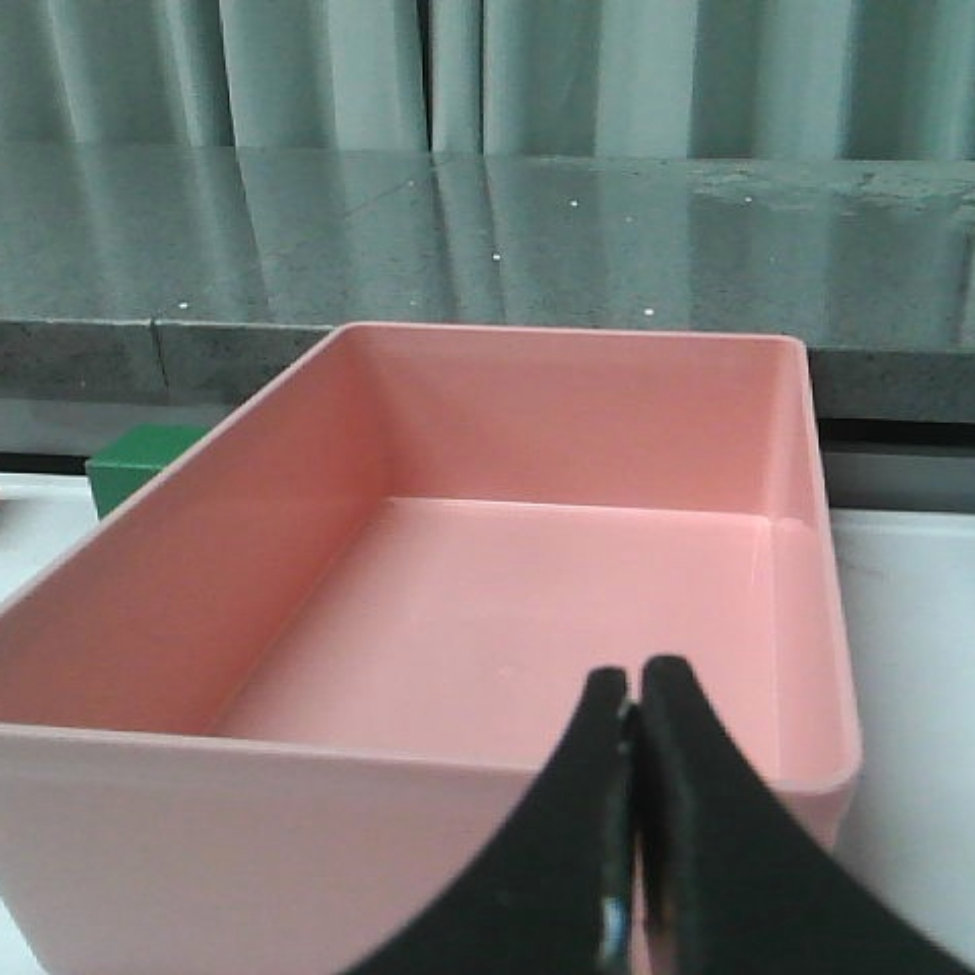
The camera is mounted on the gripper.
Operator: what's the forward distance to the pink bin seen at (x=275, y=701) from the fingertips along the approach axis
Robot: roughly 24.4cm
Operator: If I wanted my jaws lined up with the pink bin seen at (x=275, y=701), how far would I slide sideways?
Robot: left 14.7cm
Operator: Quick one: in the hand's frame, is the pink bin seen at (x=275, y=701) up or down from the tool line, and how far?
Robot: down 15.9cm
